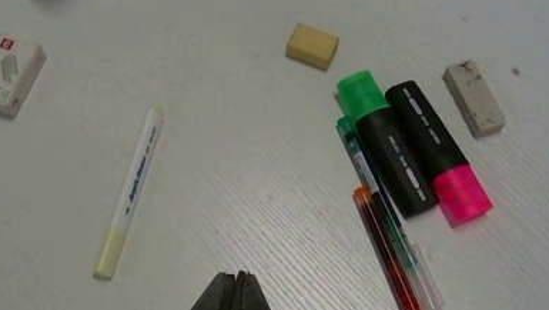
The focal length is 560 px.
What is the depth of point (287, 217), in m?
0.363
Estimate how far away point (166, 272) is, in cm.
35.1
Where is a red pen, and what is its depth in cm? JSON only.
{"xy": [392, 260], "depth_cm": 34.6}
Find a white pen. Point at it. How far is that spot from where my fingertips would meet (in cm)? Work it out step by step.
Where the fingertips would meet: pixel (236, 288), depth ~ 14.9 cm
White pen: pixel (129, 192), depth ~ 36.5 cm
Ahead = object depth - fingertip depth = 36.5 - 14.9 = 21.6 cm
Right of the fingertips ~ -7.9 cm
Down from the fingertips ~ -3.8 cm
Total distance = sqrt(ahead**2 + right**2 + down**2) = sqrt(21.6**2 + (-7.9)**2 + (-3.8)**2) = 23.3 cm
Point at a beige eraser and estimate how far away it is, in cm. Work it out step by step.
Location: (313, 46)
Edge pixels: (290, 38), (334, 54)
Apparent size = sqrt((334 - 290)**2 + (54 - 38)**2) = 47 px
Actual size ~ 3.4 cm
Distance from the camera = focal length * actual size / apparent size = 560 * 3.4 / 47 = 40.5 cm
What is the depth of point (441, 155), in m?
0.360
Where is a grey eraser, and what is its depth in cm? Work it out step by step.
Location: (474, 97)
Edge pixels: (455, 63), (493, 134)
Apparent size = sqrt((493 - 455)**2 + (134 - 63)**2) = 81 px
Actual size ~ 5.7 cm
Distance from the camera = focal length * actual size / apparent size = 560 * 5.7 / 81 = 39.4 cm
